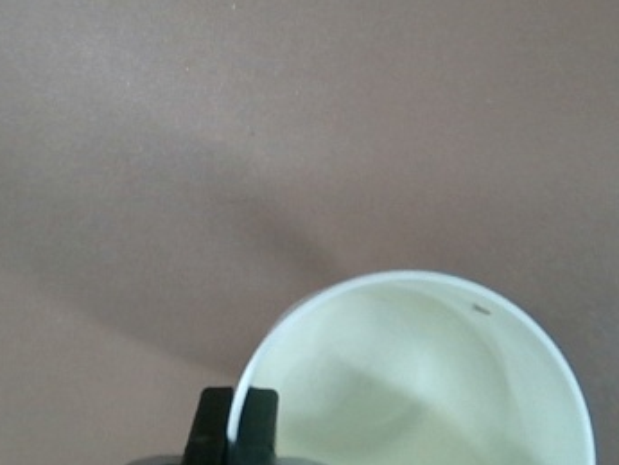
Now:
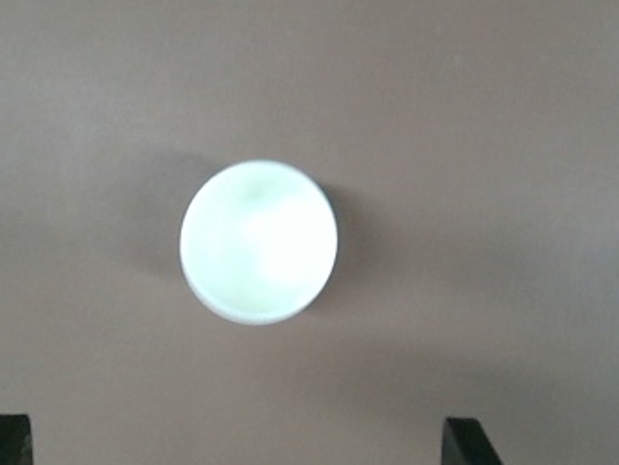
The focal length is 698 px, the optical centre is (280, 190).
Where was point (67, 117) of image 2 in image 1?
[55, 96]
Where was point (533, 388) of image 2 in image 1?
out of view
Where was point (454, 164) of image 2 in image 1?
out of view
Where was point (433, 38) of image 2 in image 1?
out of view
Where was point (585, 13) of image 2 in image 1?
out of view
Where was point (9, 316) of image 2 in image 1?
out of view
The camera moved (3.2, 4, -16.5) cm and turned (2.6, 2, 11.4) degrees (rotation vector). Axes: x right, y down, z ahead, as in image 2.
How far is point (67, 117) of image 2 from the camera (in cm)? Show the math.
Same point in image 1: (55, 96)
Lens distortion: small
Corrected for the turn = (55, 96) rotated by (-2.6, -2, -11.4) degrees = (18, 176)
Shift in y = 176 - 117 = 59 px
Pixels from centre = 176 - 190 = -14 px
Depth = (focal length * move down - pixels from centre * move ahead) / shift = (698 * 4 - (-14) * (-16.5)) / 59 = (2792 - 231) / 59 = 2561 / 59 = 43.4 cm
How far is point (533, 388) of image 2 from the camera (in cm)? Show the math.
Same point in image 1: out of view, so can't triangulate
Depth by eye ≈ 41.8 cm
